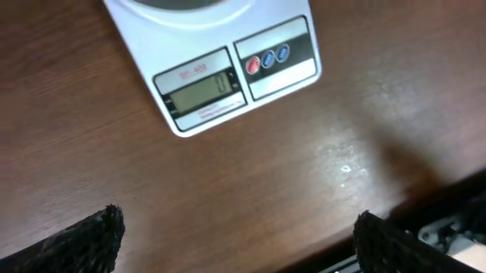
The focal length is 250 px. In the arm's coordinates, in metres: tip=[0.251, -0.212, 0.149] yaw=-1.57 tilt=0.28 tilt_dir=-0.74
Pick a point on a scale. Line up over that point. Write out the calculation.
Scale: pixel (225, 53)
Where the gripper would land: (211, 132)
Error right in the picture ≈ 0.011 m
Error up in the picture ≈ 0.073 m
Picture right, in the arm's axes = (cos(yaw), sin(yaw)) = (cos(-1.57), sin(-1.57)) = (0.001, -1.000)
Picture up, in the arm's axes = (-sin(yaw), cos(yaw)) = (1.000, 0.001)
Move = error right × picture right + error up × picture up = 0.011 × (0.001, -1.000) + 0.073 × (1.000, 0.001) = (0.073, -0.011) m
Goal = tip + move = (0.251, -0.212) + (0.073, -0.011) = (0.324, -0.223) m
Length of the move = √(0.073² + (-0.011)²) = 0.074 m
Already lined up (within 0.02 m)? 0.074 ≥ 0.02, so no
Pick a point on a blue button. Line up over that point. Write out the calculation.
Blue button: pixel (284, 48)
Where the gripper would land: (211, 132)
Error right in the picture ≈ 0.064 m
Error up in the picture ≈ 0.079 m
Picture right, in the arm's axes = (cos(yaw), sin(yaw)) = (cos(-1.57), sin(-1.57)) = (0.001, -1.000)
Picture up, in the arm's axes = (-sin(yaw), cos(yaw)) = (1.000, 0.001)
Move = error right × picture right + error up × picture up = 0.064 × (0.001, -1.000) + 0.079 × (1.000, 0.001) = (0.079, -0.064) m
Goal = tip + move = (0.251, -0.212) + (0.079, -0.064) = (0.330, -0.276) m
Length of the move = √(0.079² + (-0.064)²) = 0.102 m
Already lined up (within 0.02 m)? 0.102 ≥ 0.02, so no
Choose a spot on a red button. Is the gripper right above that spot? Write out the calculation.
Red button: pixel (254, 61)
Where the gripper would land: (211, 132)
Error right in the picture ≈ 0.037 m
Error up in the picture ≈ 0.067 m
Picture right, in the arm's axes = (cos(yaw), sin(yaw)) = (cos(-1.57), sin(-1.57)) = (0.001, -1.000)
Picture up, in the arm's axes = (-sin(yaw), cos(yaw)) = (1.000, 0.001)
Move = error right × picture right + error up × picture up = 0.037 × (0.001, -1.000) + 0.067 × (1.000, 0.001) = (0.067, -0.037) m
Goal = tip + move = (0.251, -0.212) + (0.067, -0.037) = (0.318, -0.249) m
Length of the move = √(0.067² + (-0.037)²) = 0.077 m
Lined up (within 0.02 m)? 0.077 ≥ 0.02, so no
